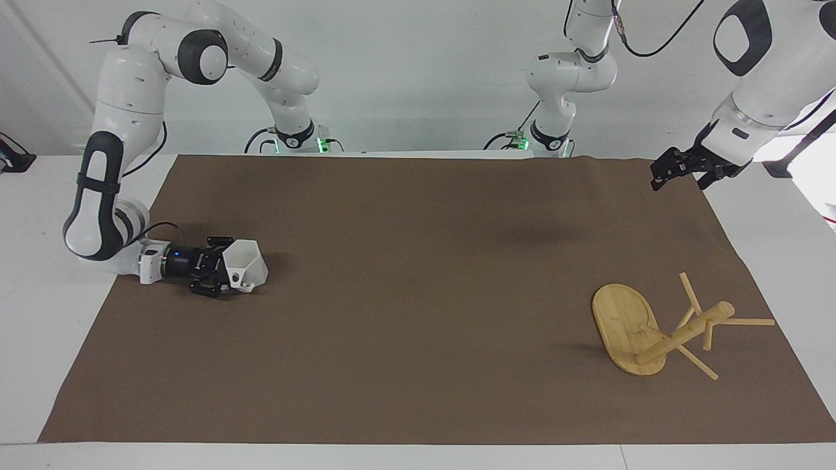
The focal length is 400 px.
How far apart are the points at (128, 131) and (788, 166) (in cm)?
175.7
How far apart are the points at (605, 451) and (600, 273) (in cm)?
41.1
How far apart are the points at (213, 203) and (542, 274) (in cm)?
91.1
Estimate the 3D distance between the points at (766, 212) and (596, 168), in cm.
48.7
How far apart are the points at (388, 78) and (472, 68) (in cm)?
35.9
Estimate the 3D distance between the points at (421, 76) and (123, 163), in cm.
122.7
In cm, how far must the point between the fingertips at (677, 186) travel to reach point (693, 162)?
9.6
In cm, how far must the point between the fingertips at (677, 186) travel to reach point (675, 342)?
29.7
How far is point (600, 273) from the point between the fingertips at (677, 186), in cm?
31.2
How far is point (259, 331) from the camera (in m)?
0.907
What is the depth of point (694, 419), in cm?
81.9
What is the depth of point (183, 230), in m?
1.075
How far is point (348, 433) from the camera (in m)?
0.790
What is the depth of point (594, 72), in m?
1.097
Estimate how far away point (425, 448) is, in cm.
77.8
